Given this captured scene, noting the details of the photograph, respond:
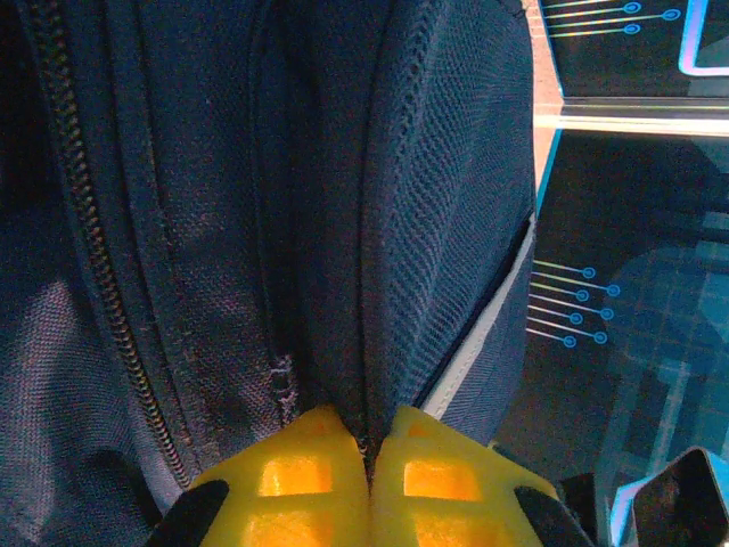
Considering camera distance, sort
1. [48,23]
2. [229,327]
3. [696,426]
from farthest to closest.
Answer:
[696,426], [229,327], [48,23]

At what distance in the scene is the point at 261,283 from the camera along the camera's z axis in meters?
0.10

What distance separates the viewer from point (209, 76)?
8.3cm

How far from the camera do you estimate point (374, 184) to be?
0.08 metres

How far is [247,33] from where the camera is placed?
84 mm

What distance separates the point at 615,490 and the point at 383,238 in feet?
2.35

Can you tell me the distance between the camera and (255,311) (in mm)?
100

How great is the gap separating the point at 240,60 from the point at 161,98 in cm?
1.7

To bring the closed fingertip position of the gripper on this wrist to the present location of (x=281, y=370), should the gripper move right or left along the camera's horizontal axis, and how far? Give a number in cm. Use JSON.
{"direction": "left", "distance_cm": 2.1}

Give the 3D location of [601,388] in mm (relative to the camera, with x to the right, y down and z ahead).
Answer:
(351, 170, 651)

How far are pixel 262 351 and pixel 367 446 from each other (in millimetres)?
38

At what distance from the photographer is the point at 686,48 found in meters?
0.55

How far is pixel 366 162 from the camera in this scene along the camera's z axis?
0.07 m

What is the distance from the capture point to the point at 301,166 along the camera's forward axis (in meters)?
0.09

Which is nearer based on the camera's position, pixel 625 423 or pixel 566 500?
pixel 566 500

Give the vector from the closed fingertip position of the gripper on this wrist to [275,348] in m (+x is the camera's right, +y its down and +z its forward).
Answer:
(-0.022, -0.017, 0.010)

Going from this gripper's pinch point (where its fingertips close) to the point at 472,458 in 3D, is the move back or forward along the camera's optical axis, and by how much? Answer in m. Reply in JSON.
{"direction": "back", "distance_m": 0.023}

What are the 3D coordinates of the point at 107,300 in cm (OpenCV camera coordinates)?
(-5.3, 0.6, 9.0)

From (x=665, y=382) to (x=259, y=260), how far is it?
69.9 centimetres

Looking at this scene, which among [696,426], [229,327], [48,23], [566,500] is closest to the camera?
[48,23]

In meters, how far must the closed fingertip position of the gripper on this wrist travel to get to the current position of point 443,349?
0.04

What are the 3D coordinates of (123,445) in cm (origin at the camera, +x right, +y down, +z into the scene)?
(-5.9, 4.2, 10.8)

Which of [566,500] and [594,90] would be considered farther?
[594,90]

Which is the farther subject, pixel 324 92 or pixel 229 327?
pixel 229 327

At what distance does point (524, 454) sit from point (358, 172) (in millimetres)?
725

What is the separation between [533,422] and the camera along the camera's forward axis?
2.255 feet

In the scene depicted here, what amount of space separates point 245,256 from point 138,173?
2.6cm
